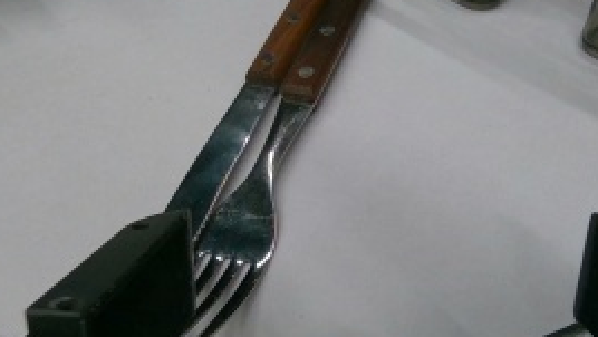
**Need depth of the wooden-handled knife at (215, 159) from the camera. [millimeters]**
Roughly 165 millimeters.

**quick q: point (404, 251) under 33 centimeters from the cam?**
Yes.

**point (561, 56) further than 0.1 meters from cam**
Yes.

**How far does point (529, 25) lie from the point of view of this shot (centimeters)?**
It's 20 centimeters away.

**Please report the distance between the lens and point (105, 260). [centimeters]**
Its depth is about 8 centimeters.

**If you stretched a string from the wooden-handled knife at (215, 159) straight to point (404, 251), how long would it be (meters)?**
Around 0.07 meters, point to point.

